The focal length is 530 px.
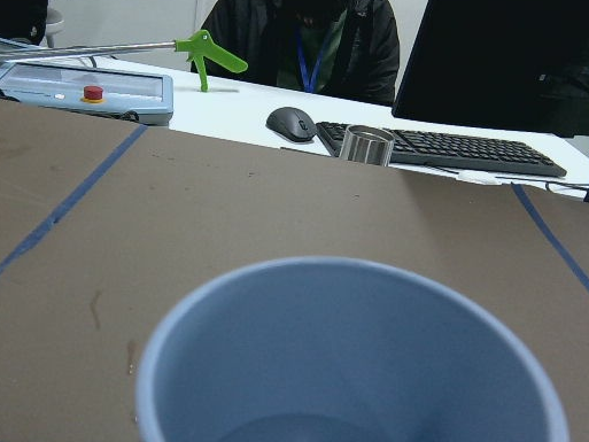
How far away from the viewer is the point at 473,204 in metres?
0.525

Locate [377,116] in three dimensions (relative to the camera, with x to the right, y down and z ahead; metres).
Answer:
(0.176, -0.223, 1.138)

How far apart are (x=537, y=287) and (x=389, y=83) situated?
3.769 ft

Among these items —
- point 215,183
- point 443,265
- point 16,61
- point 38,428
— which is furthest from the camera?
point 16,61

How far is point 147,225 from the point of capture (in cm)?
37.8

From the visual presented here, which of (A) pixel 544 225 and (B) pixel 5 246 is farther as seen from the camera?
(A) pixel 544 225

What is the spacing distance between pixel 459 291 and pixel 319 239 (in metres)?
0.106

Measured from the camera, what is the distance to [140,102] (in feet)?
2.767

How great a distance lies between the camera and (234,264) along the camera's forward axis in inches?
13.99

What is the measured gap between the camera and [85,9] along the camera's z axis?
2257mm

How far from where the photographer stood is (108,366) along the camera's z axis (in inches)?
10.01

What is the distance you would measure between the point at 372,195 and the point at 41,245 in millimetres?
291

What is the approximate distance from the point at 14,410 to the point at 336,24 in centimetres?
127.5

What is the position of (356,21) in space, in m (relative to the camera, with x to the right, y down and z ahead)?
(0.156, -0.503, 1.336)

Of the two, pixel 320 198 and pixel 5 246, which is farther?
pixel 320 198

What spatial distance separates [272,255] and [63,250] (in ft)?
0.452

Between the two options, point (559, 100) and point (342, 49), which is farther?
point (342, 49)

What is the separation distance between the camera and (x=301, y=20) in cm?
124.3

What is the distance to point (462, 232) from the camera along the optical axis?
465mm

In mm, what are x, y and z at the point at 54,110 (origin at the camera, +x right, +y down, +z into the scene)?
(-253, -116, 547)

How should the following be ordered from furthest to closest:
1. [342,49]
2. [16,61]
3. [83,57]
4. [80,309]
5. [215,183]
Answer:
[342,49], [83,57], [16,61], [215,183], [80,309]

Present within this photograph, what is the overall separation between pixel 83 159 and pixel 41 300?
20.2 centimetres

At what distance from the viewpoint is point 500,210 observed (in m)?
0.523
